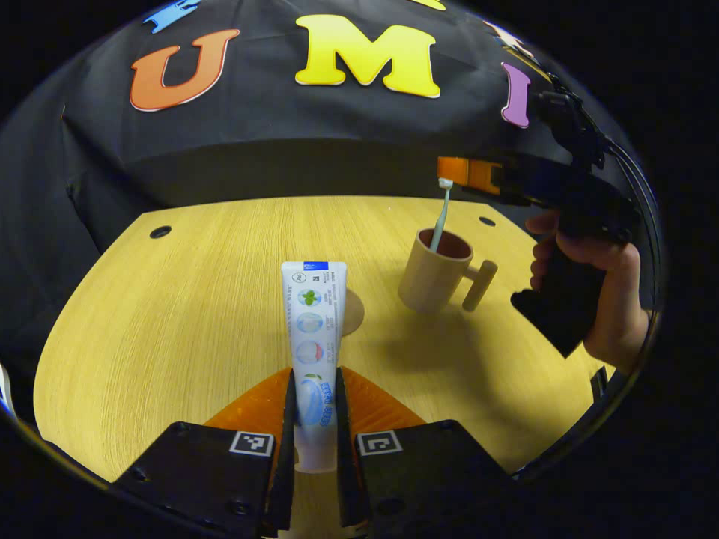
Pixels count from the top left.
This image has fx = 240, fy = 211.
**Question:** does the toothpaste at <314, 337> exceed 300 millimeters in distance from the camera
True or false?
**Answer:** False.

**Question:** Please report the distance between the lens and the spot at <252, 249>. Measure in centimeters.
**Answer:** Estimated at 36.4 centimeters.

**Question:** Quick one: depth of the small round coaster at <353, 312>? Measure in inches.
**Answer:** It's about 11.2 inches away.

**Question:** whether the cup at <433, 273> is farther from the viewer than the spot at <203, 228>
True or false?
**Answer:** False.

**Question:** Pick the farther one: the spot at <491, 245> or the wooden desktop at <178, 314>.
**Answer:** The spot at <491, 245>, it's more distant.

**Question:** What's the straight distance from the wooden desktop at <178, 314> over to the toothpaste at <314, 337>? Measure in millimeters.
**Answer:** Roughly 235 millimeters in a straight line.

